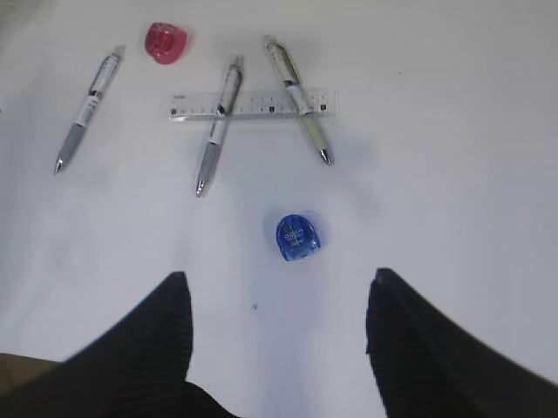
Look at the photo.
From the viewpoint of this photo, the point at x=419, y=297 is 9.8 centimetres away.
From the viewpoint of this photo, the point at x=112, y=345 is 8.1 centimetres away.
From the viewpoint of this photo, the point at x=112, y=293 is 42.2 centimetres away.
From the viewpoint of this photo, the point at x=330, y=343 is 38.5 centimetres away.
